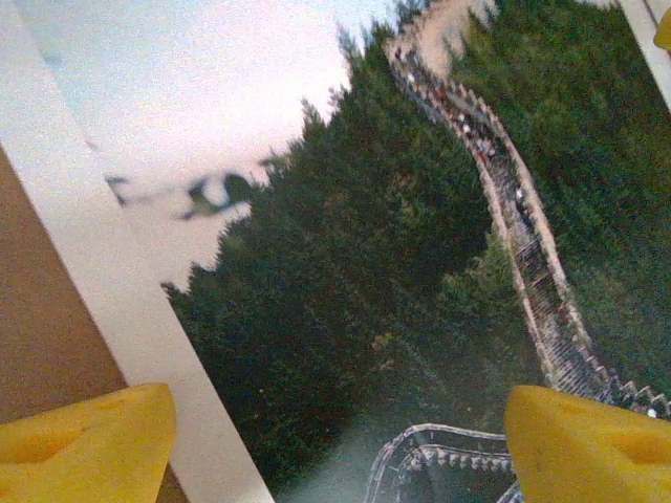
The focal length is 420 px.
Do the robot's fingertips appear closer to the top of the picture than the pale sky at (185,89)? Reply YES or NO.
NO
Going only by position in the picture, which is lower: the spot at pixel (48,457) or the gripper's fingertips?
the spot at pixel (48,457)
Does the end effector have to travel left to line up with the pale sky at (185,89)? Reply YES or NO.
YES
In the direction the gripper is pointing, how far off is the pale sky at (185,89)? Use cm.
5 centimetres
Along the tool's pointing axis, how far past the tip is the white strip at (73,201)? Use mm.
24 millimetres
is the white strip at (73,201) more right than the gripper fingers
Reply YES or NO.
NO
